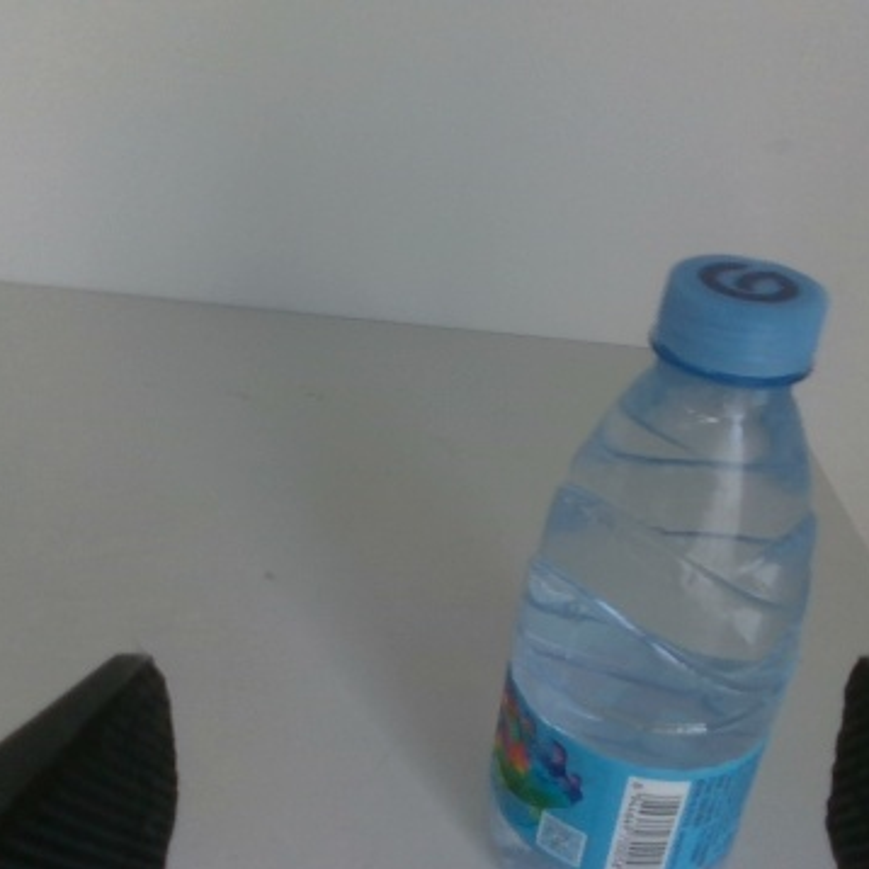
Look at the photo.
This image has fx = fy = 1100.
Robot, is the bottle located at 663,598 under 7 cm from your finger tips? No.
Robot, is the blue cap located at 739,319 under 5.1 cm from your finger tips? No.
